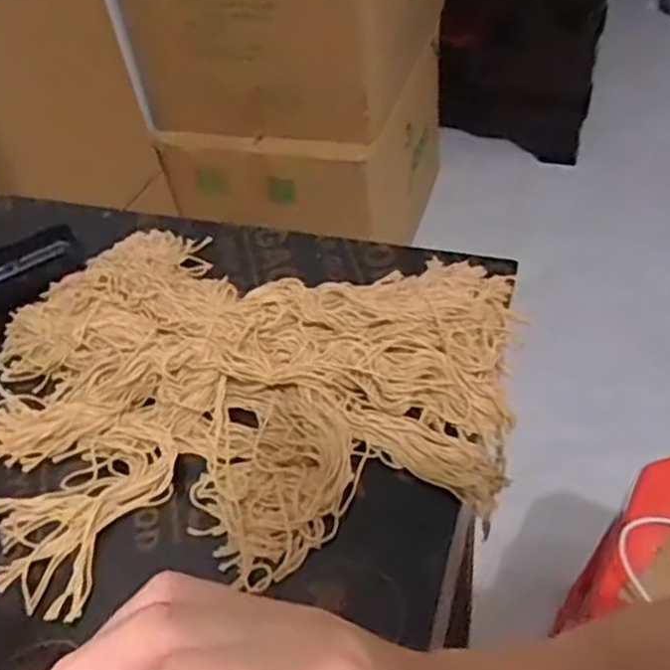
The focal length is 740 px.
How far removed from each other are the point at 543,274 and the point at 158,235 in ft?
4.254

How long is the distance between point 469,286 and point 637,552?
39.2cm

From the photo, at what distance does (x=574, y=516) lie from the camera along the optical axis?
4.230 feet

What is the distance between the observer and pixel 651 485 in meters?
0.843

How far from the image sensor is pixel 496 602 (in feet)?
4.243

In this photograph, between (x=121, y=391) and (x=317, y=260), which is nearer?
(x=121, y=391)

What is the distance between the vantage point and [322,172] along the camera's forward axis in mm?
1417

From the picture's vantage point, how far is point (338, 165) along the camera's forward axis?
1.387m

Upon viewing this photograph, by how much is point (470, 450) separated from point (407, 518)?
60mm

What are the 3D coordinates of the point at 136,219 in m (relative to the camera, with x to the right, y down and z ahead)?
(-0.181, -0.106, 0.685)

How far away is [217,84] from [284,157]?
0.619ft

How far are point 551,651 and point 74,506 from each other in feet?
0.996

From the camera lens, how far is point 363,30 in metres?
1.346

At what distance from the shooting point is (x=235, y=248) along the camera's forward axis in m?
0.646

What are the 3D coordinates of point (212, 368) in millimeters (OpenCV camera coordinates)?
(-83, 22, 505)

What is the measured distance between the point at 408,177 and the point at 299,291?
1.145m

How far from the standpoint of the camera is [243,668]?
0.710 ft

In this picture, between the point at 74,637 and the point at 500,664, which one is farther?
the point at 74,637

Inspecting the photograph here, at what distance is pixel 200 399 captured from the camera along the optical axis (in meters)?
0.499

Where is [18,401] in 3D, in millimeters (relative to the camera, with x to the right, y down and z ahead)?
(-224, 47, 534)

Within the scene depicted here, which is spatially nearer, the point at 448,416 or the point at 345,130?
the point at 448,416

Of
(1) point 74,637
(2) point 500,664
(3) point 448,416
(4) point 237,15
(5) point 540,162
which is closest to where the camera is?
(2) point 500,664

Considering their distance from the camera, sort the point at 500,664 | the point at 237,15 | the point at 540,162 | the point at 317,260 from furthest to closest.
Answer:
the point at 540,162
the point at 237,15
the point at 317,260
the point at 500,664
